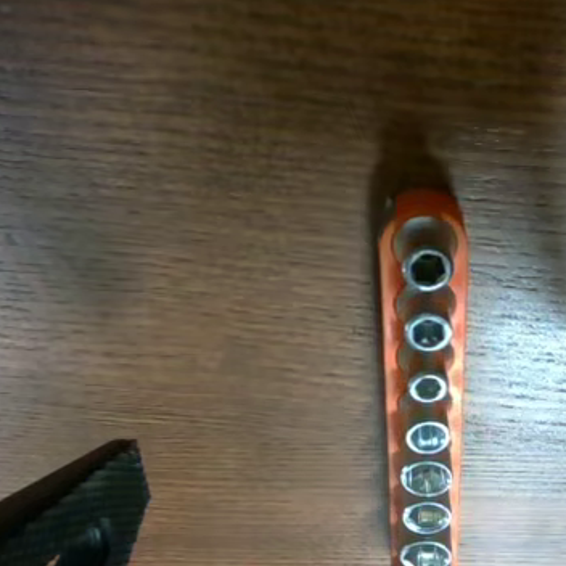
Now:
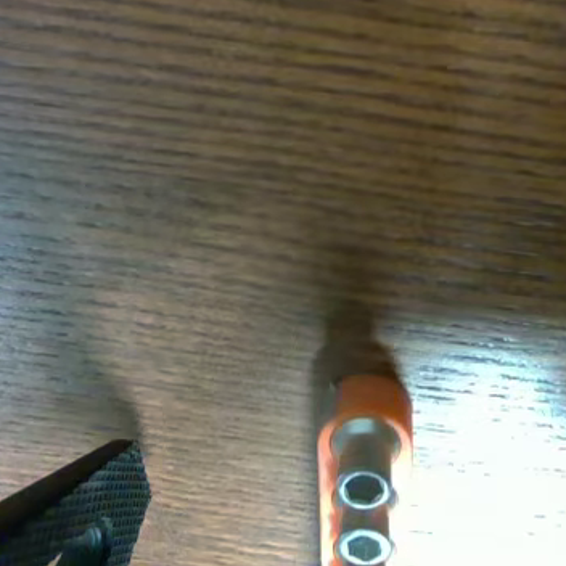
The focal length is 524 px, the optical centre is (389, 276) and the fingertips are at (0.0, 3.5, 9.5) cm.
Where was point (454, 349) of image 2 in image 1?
[505, 158]
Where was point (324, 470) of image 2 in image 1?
[386, 278]
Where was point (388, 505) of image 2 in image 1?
[449, 287]
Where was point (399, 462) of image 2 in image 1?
[457, 257]
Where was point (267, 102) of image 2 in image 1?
out of view
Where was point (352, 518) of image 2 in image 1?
[418, 302]
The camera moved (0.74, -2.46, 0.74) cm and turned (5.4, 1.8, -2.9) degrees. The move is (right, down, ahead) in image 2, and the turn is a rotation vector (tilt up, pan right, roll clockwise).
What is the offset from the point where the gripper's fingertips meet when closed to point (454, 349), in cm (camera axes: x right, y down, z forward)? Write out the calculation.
Match in image 1: (505, 158)
Lens distortion: small
Corrected for the turn = (505, 158) rotated by (-5.4, -1.8, 2.9) degrees = (491, 215)
Disparity in y = 215 - 349 = -134 px
Pixels from centre = 215 - 276 = -61 px
Depth = (focal length · move down - pixels from centre · move ahead) / disparity = (524 · (-2.46) - (-61) · 0.74) / (-134) = (-1289.04 - (-45.14)) / (-134) = -1243.9 / (-134) = 9.3 cm
Right of the camera = (x - centre x) · depth / focal length = (454 - 389) · 9.3 / 524 = 1.2 cm
Down from the camera = (y - centre y) · depth / focal length = (349 - 276) · 9.3 / 524 = 1.3 cm
Offset = (right, down, depth) - fingertips = (1.2, 1.3, 9.3) - (0.0, 3.5, 9.5) = (1.2, -2.2, -0.2) cm
Is that point where the fingertips would close? no
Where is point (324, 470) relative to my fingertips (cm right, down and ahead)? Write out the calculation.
Match in image 1: (386, 278)
Lens distortion: small
Corrected for the turn = (386, 278) rotated by (-5.4, -1.8, 2.9) degrees = (368, 327)
Disparity in y = 327 - 470 = -143 px
Pixels from centre = 327 - 276 = 51 px
Depth = (focal length · move down - pixels from centre · move ahead) / disparity = (524 · (-2.46) - 51 · 0.74) / (-143) = (-1289.04 - 37.74) / (-143) = -1326.78 / (-143) = 9.3 cm
Right of the camera = (x - centre x) · depth / focal length = (324 - 389) · 9.3 / 524 = -1.2 cm
Down from the camera = (y - centre y) · depth / focal length = (470 - 276) · 9.3 / 524 = 3.4 cm
Offset = (right, down, depth) - fingertips = (-1.2, 3.4, 9.3) - (0.0, 3.5, 9.5) = (-1.2, -0.1, -0.2) cm
Is that point where the fingertips would close? yes
